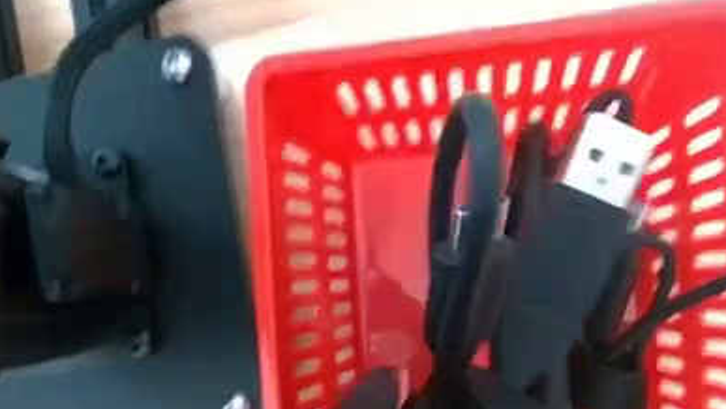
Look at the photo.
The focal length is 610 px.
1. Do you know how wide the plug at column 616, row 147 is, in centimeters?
Roughly 1.6 cm
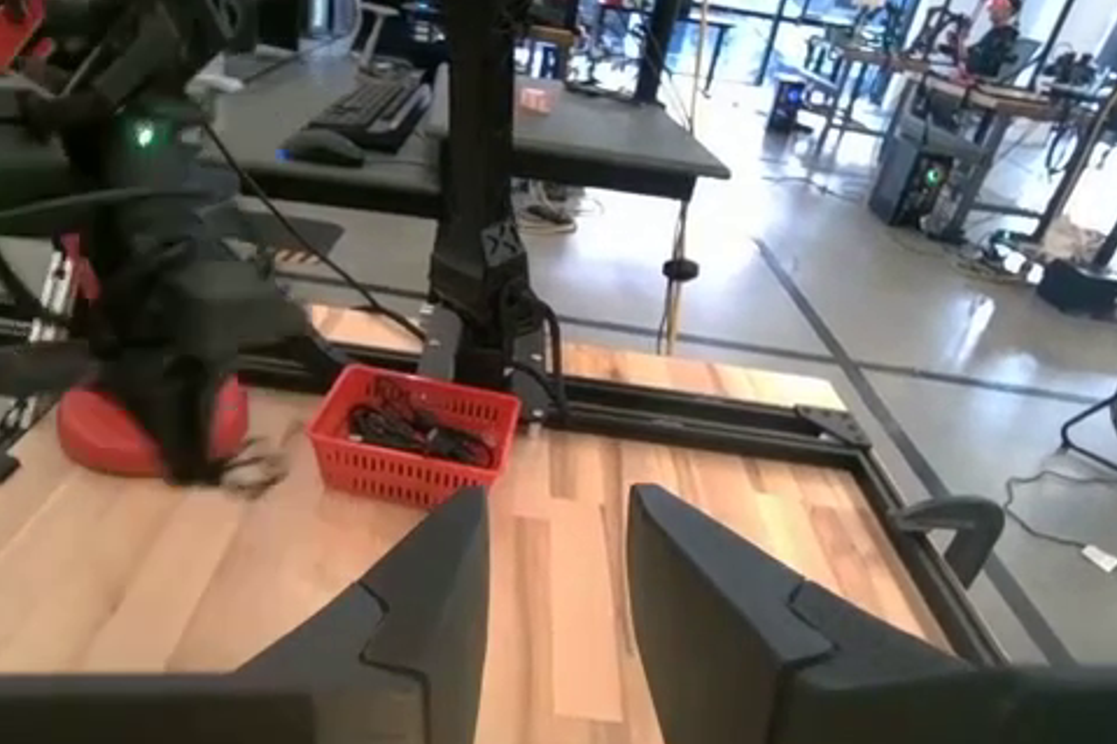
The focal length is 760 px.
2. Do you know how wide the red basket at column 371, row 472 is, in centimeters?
Roughly 15.1 cm
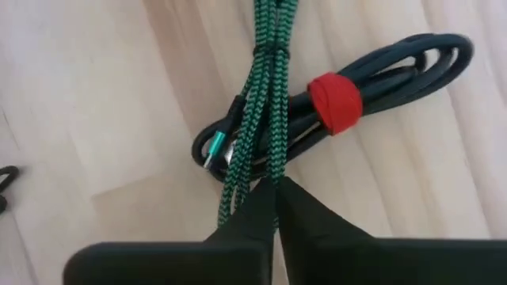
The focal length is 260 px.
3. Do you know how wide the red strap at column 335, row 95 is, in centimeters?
Roughly 2.1 cm
